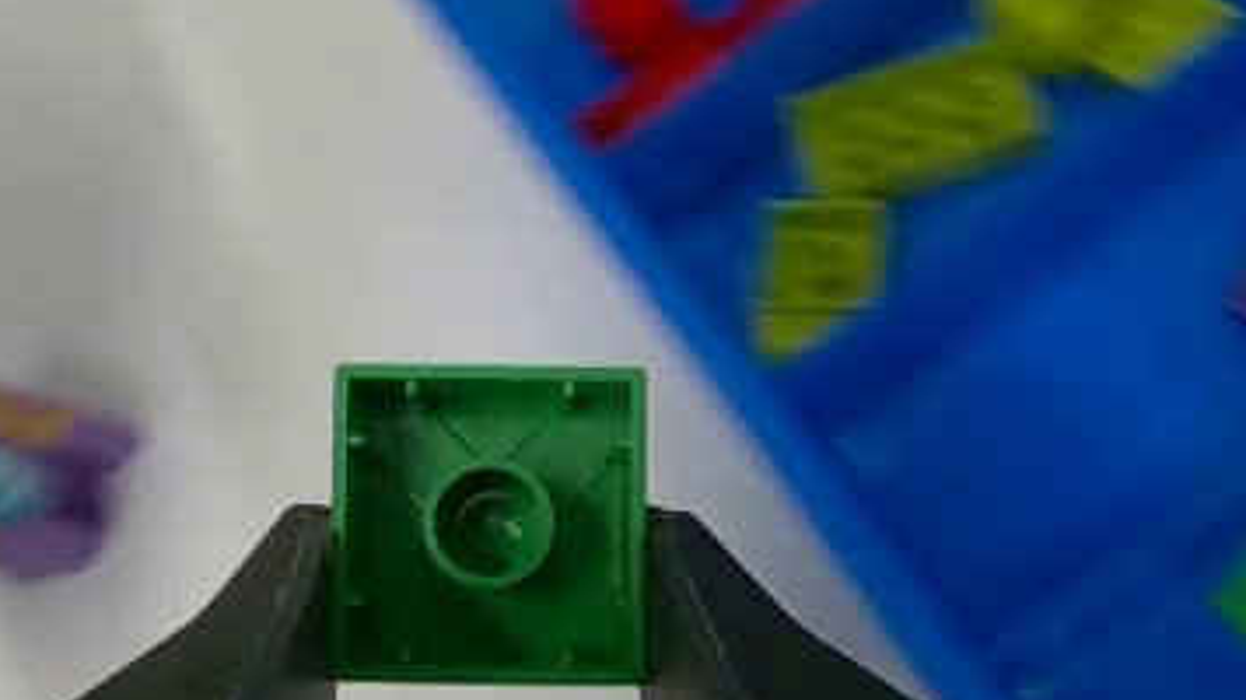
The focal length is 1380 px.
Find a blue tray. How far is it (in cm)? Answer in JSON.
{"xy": [1041, 446], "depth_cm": 35.2}
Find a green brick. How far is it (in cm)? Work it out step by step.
Position in the image: (488, 502)
Edges: (490, 369), (490, 680)
Apparent size = 680 - 369 = 311 px
Physical size ≈ 3.2 cm
Distance from the camera = focal length × physical size / apparent size = 1380 × 3.2 / 311 = 14.2 cm
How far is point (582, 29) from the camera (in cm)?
42.4
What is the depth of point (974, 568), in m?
0.349
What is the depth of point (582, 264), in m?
0.432
